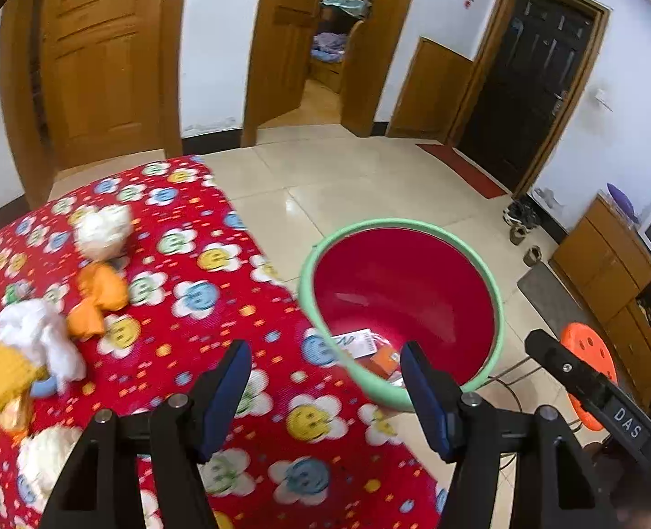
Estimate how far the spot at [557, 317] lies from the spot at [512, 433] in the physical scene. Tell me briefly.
I get 1.57 m.
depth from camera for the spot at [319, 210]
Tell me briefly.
Roughly 1.24 m from the viewpoint.
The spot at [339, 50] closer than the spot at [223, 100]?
no
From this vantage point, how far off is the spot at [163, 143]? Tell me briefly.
1.21 m, roughly.
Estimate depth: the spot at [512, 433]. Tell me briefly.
Its depth is about 0.06 m.
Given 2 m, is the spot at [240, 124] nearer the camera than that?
yes
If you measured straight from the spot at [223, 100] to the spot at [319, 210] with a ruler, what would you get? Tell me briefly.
It comes to 0.80 m.
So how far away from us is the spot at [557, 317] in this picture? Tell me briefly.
Maybe 1.08 m.
